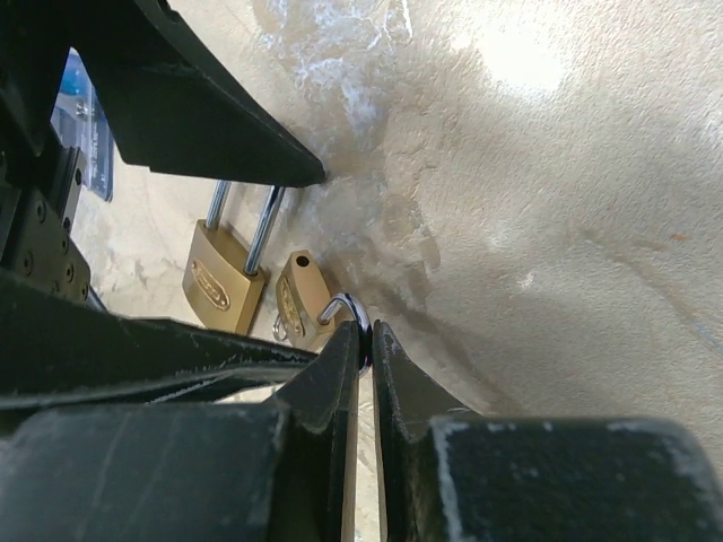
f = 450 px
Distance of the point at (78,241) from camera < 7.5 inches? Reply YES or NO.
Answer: NO
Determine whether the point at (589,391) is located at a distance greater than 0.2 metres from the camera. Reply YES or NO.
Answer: NO
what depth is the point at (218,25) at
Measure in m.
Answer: 0.227 metres.
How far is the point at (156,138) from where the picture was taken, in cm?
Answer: Its depth is about 15.7 centimetres.
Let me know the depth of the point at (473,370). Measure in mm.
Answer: I'd say 152 millimetres.
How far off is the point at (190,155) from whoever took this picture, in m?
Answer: Close to 0.165 metres.
